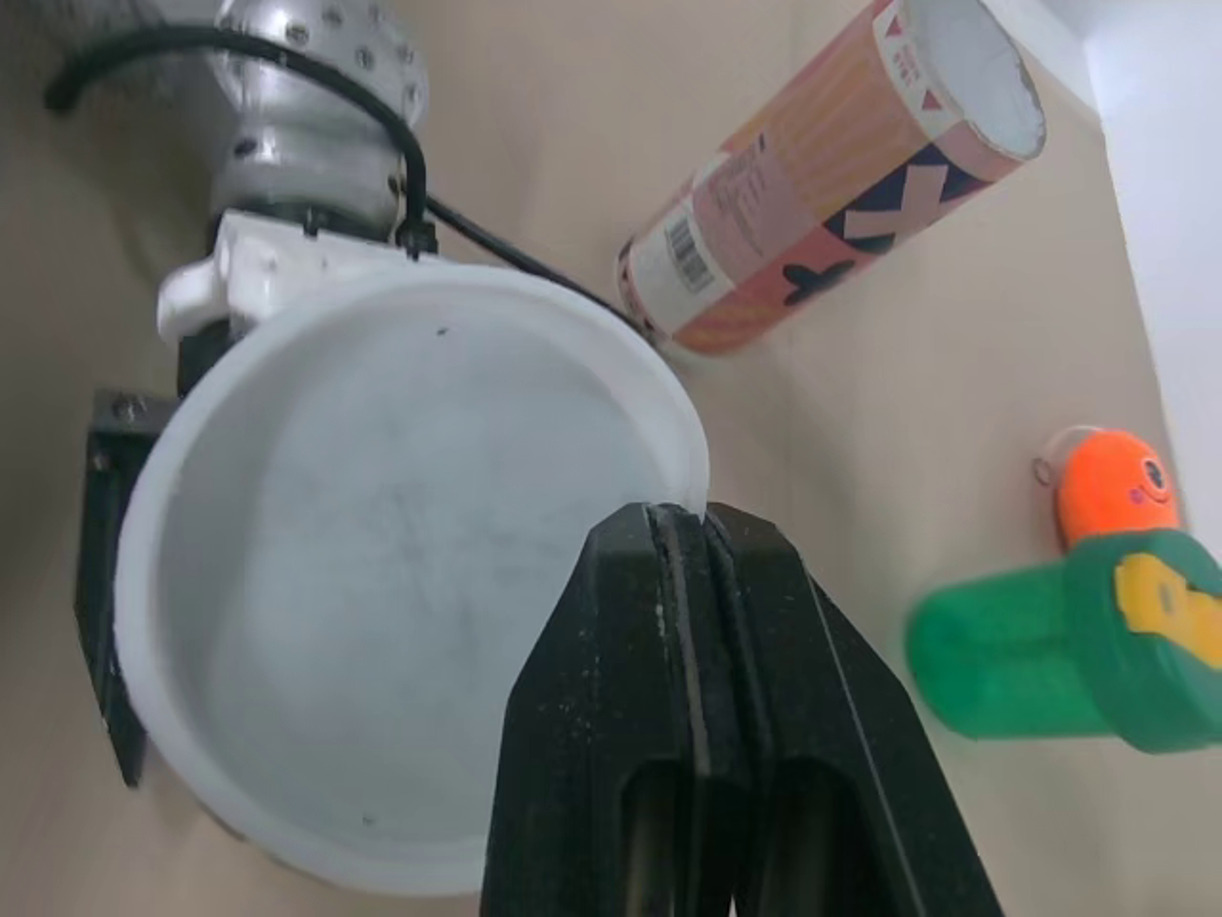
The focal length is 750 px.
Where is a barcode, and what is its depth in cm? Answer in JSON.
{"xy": [684, 253], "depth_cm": 27.2}
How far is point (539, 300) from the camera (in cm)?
9.9
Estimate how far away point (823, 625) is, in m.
0.067
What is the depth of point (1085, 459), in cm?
40.9
